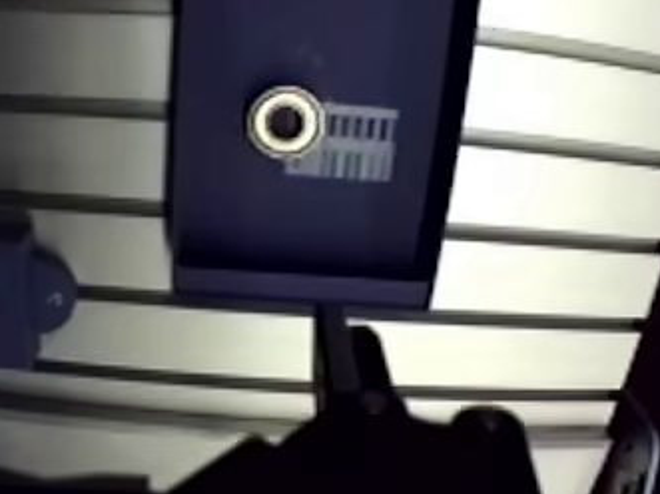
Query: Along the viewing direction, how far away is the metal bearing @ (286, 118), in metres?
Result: 0.349 metres
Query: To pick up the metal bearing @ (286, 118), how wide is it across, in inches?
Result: 1.3 inches
